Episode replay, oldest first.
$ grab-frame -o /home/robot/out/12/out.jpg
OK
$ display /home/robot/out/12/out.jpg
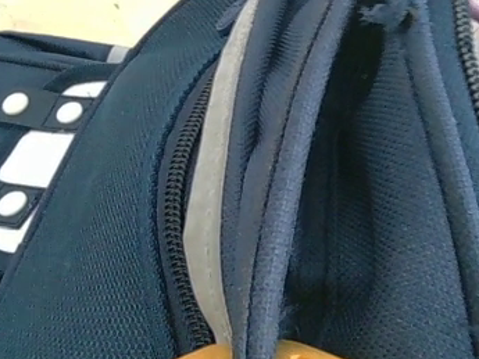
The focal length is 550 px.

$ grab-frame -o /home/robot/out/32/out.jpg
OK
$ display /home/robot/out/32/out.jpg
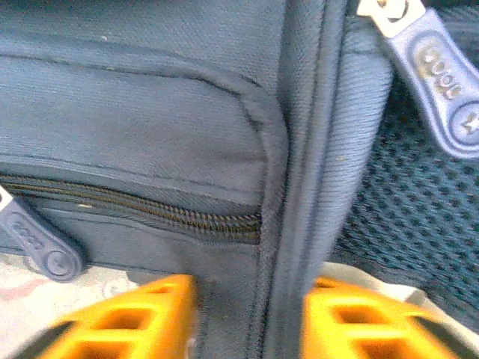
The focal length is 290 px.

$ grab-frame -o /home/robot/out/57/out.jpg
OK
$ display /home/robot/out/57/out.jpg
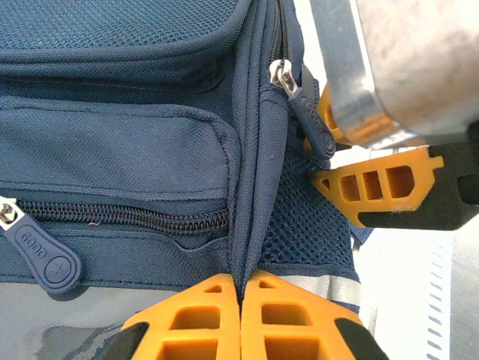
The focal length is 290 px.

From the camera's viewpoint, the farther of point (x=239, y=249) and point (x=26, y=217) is point (x=26, y=217).
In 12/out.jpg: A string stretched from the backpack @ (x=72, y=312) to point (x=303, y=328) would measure 5.8 cm.
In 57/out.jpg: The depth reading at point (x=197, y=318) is 7.3 cm.
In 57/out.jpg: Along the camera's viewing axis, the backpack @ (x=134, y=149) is 11.3 cm out.
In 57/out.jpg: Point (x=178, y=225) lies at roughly 11.5 cm from the camera.
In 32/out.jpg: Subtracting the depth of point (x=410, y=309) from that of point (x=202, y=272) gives 2.3 cm.
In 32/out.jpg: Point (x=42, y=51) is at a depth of 7.3 cm.
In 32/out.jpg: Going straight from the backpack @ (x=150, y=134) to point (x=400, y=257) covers 8.2 cm.
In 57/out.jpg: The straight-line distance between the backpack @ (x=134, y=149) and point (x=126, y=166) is 0.8 cm.
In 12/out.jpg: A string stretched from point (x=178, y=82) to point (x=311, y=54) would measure 5.8 cm.
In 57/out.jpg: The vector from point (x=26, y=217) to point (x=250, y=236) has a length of 9.1 cm.
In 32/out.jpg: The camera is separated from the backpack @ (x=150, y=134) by 7.9 cm.
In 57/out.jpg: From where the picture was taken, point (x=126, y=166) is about 11.4 cm away.
